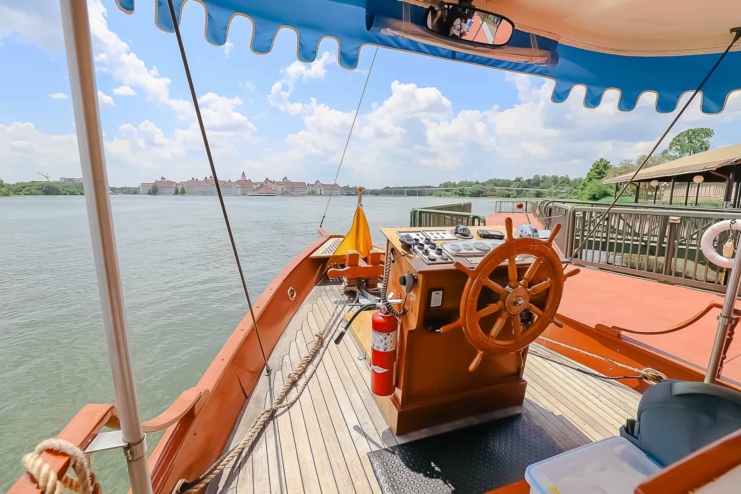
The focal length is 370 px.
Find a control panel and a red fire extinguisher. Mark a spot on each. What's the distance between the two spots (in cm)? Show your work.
Control panel: pixel (450, 245), depth ~ 198.0 cm
Red fire extinguisher: pixel (383, 353), depth ~ 200.6 cm
Difference across the image ~ 67.6 cm
Depth difference = 200.6 - 198.0 = 2.6 cm
Total distance = sqrt(difference across the image**2 + depth difference**2) = sqrt(67.6**2 + 2.6**2) = 67.6 cm
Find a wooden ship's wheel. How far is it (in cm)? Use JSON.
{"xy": [511, 296], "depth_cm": 179.7}
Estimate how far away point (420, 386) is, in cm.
204.2
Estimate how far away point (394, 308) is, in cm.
204.7
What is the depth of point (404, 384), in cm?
200.0
